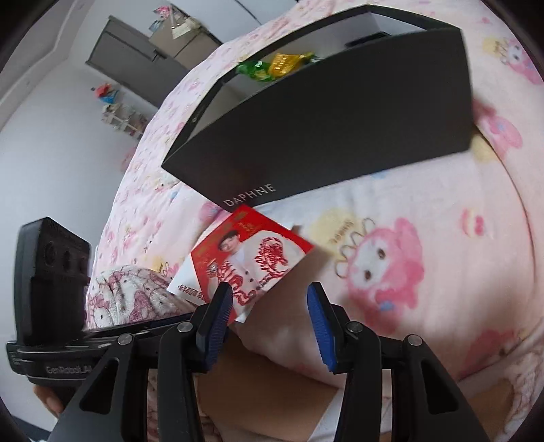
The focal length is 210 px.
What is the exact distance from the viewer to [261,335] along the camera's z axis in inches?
6.28

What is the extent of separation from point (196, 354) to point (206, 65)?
45.80 inches

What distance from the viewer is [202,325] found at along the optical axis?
7.9 cm

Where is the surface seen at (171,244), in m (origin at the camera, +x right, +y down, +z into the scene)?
(-0.157, 0.019, 0.308)

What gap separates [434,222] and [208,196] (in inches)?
7.93

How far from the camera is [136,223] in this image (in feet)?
1.60

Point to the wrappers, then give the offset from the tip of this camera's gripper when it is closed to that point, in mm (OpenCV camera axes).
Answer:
(275, 66), offset (5, -257, 86)

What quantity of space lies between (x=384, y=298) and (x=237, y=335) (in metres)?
0.13

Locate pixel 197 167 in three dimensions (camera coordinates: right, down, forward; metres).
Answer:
(-0.064, -0.056, 0.169)

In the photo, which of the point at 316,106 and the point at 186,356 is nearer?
the point at 186,356

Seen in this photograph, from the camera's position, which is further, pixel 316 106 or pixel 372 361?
pixel 316 106

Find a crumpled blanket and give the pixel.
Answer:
(136,299)

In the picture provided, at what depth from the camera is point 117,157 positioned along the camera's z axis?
1.92 metres

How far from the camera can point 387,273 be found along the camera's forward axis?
12.1cm

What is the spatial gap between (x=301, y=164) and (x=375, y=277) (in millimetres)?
98

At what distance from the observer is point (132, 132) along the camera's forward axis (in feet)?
6.76

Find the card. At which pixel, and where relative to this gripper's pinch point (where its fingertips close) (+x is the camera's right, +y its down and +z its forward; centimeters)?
(251,258), offset (-1.6, -1.7, 3.3)

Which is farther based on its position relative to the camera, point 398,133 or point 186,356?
point 398,133

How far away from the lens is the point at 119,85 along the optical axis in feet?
5.47

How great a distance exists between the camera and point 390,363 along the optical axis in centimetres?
6.2

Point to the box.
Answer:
[339,129]
